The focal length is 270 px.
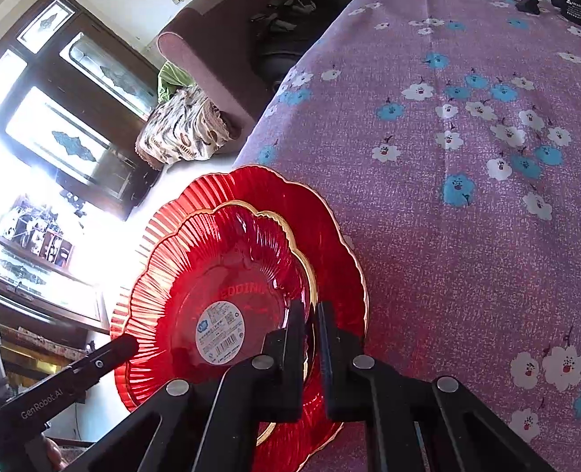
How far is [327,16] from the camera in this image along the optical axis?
103.0 centimetres

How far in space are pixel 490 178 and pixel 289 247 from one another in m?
0.129

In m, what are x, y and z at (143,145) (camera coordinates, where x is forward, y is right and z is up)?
(2.076, -1.311, 0.795)

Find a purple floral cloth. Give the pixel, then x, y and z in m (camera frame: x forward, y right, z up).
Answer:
(509, 178), at (0.123, 0.132, 0.035)

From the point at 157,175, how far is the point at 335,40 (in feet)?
8.575

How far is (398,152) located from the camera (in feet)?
0.583

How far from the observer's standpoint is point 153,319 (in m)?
0.192

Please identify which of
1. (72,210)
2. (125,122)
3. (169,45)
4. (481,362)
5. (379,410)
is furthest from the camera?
(72,210)

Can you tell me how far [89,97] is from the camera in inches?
77.56

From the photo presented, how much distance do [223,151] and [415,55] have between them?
1.711m

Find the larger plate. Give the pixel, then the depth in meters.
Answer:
[336, 250], 0.124 meters

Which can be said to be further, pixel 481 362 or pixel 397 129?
pixel 397 129

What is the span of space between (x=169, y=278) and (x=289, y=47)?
1.162m

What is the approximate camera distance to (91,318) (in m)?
1.974

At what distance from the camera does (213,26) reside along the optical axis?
0.898 m

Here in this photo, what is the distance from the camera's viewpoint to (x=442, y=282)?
0.424 feet

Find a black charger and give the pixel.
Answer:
(577, 5)

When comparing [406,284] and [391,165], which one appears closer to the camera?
[406,284]

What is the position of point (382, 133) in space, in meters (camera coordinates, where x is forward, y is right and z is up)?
(0.192, 0.071, 0.080)

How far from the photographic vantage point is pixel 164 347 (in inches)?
7.25
